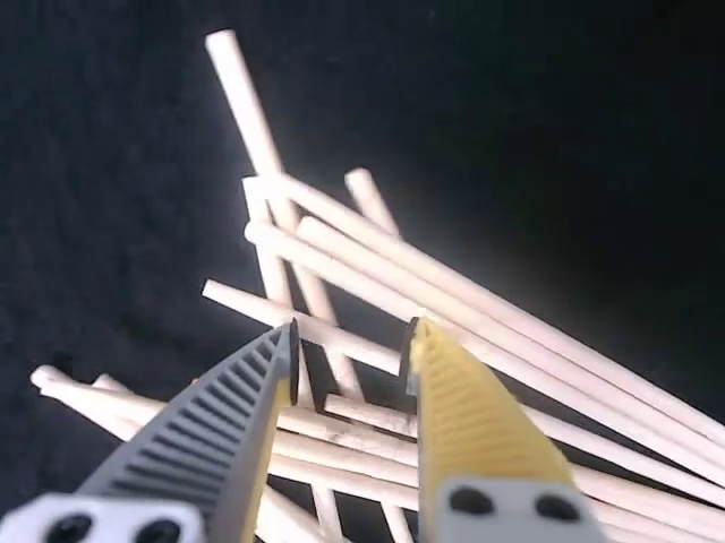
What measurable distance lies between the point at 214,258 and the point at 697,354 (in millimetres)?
133

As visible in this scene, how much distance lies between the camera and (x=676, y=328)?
13.9cm

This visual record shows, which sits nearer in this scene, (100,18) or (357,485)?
(100,18)

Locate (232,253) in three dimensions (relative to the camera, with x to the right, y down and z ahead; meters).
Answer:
(-0.029, -0.003, 0.127)

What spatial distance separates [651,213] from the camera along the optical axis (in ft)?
0.418

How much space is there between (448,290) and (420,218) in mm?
20

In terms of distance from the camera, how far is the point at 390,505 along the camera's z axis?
0.513 feet

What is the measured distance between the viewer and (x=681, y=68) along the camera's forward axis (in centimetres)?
11.5

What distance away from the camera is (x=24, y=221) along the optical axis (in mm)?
123

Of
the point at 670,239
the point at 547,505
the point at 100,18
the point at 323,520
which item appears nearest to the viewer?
the point at 547,505

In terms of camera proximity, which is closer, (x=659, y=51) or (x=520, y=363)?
(x=659, y=51)

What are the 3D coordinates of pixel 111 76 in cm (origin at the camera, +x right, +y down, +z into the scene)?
(-5.1, -4.1, 11.1)

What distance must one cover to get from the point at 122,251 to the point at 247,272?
30 millimetres

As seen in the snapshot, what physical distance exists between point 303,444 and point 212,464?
6.3 cm

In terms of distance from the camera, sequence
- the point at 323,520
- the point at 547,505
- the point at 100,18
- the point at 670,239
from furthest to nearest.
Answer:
the point at 323,520
the point at 670,239
the point at 100,18
the point at 547,505

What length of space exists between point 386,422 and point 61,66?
0.389ft

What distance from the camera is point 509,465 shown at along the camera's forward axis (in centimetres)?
8.5

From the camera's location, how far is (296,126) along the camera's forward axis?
117mm

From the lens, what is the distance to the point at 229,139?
0.117m

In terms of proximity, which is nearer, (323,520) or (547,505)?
(547,505)

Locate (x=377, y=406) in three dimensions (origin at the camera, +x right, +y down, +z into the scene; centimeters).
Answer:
(0.8, 4.0, 14.5)

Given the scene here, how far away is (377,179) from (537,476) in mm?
71

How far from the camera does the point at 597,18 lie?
11.1cm
